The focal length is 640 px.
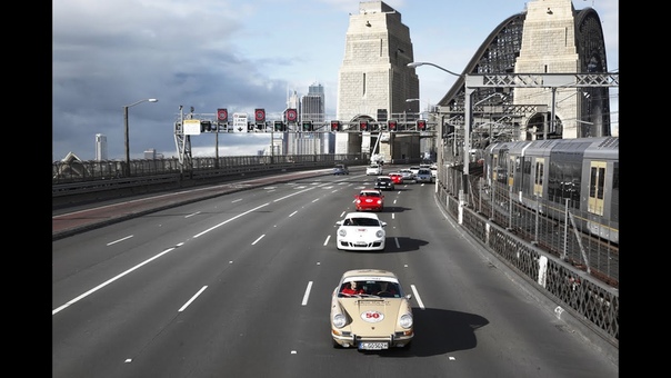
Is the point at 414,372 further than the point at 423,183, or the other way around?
the point at 423,183

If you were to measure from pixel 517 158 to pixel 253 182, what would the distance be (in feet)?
138

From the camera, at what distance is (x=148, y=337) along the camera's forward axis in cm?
1251

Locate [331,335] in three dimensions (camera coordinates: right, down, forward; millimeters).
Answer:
(-74, 2792, 12266)

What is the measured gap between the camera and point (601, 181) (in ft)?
67.2

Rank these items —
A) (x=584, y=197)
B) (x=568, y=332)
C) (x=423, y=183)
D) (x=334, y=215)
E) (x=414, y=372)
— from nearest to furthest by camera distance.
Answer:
1. (x=414, y=372)
2. (x=568, y=332)
3. (x=584, y=197)
4. (x=334, y=215)
5. (x=423, y=183)

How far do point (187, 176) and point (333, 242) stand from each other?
1678 inches

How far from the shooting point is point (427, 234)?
1193 inches

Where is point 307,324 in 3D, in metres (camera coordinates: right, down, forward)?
(-0.60, 2.86, 13.60)

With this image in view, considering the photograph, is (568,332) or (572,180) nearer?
(568,332)

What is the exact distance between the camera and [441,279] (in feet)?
62.5

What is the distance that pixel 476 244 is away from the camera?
85.6ft

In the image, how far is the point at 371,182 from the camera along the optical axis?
73938 mm

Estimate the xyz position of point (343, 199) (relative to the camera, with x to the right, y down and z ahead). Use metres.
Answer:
(0.65, 0.83, 50.41)

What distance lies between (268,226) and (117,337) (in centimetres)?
1997

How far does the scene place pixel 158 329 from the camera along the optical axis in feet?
43.0

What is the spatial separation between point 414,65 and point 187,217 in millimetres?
15395

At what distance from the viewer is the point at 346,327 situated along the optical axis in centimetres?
1159

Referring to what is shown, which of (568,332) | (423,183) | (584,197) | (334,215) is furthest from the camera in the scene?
(423,183)

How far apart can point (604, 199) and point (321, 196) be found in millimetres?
35564

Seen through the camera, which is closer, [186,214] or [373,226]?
[373,226]

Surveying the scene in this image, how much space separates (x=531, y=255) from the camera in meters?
17.7

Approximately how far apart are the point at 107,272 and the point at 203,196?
1237 inches
